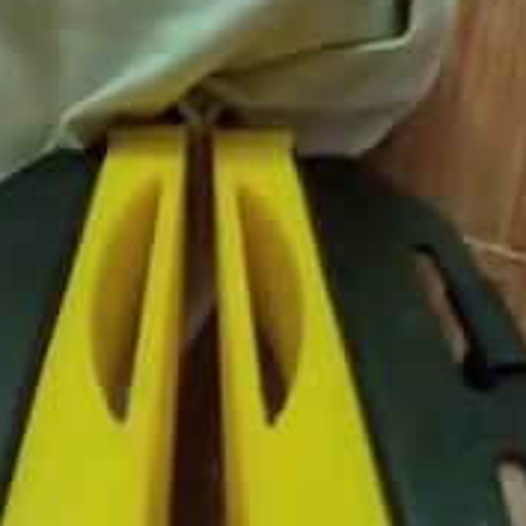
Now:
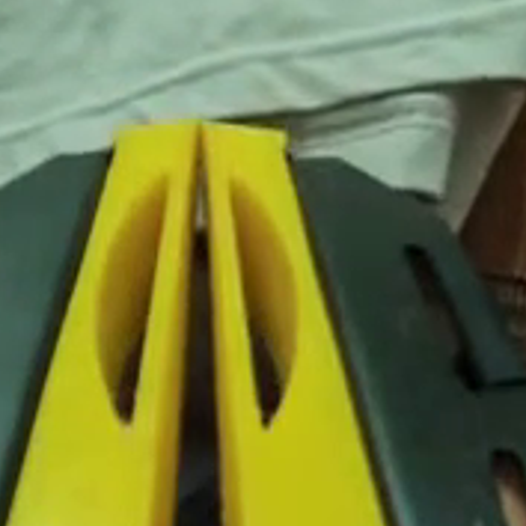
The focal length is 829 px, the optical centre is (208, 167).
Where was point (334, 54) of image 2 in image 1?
hidden
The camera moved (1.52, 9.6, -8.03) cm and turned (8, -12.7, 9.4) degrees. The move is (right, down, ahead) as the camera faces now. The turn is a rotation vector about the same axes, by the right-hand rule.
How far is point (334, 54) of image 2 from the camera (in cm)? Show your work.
Match in image 1: hidden, so can't triangulate
Depth by eye ≈ 22.5 cm
